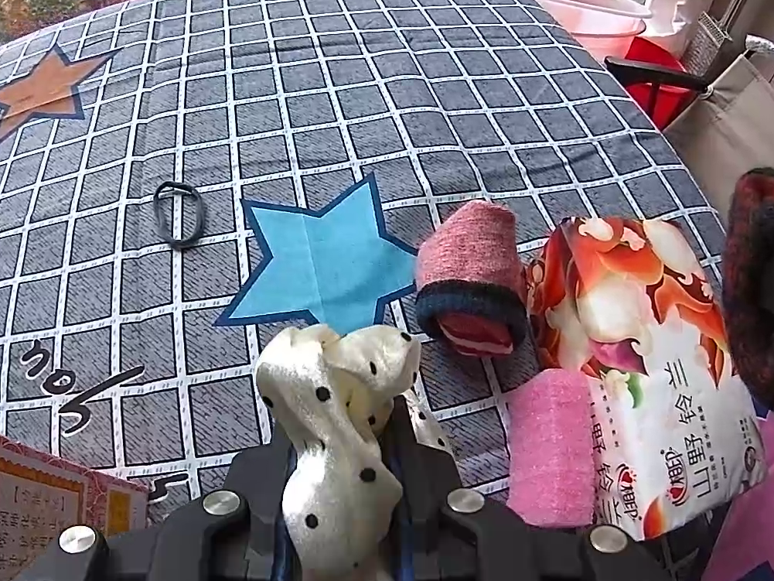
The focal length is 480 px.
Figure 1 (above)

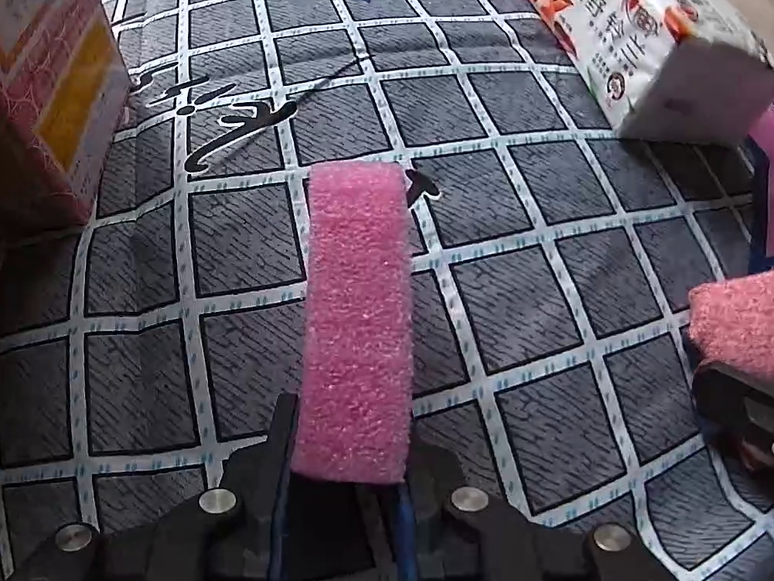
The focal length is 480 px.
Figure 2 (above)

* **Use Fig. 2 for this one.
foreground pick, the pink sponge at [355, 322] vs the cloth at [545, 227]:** The pink sponge.
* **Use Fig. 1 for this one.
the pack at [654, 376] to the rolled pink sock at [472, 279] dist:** 3.7 inches.
